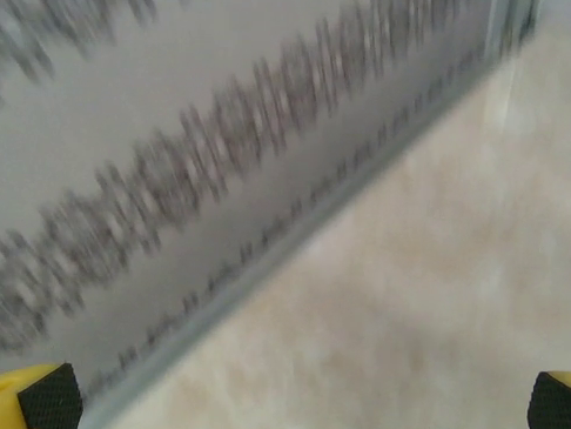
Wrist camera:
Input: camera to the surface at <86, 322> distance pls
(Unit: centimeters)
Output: around 29.6 centimeters
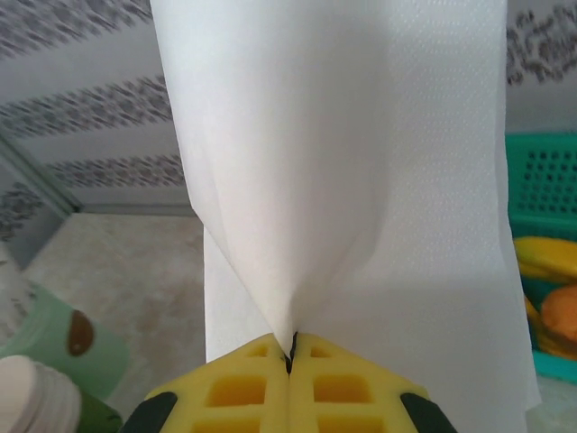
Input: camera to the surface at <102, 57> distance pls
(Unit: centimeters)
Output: around 47.8 centimeters
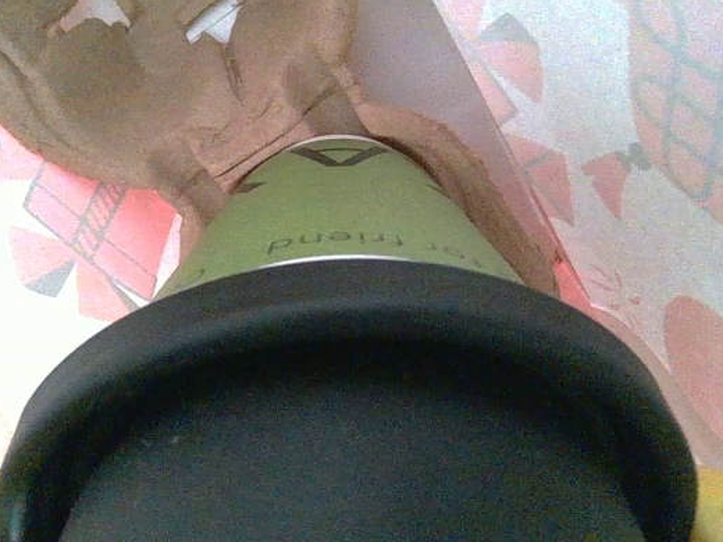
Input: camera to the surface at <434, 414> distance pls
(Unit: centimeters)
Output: around 6.5 centimeters
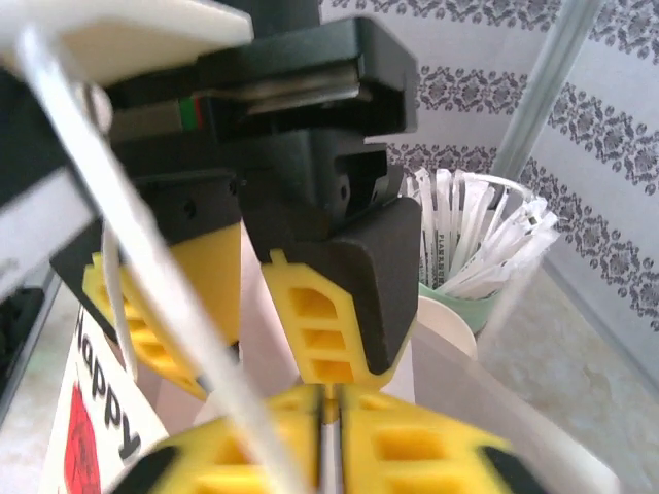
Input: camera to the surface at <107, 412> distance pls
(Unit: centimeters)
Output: around 13.5 centimeters
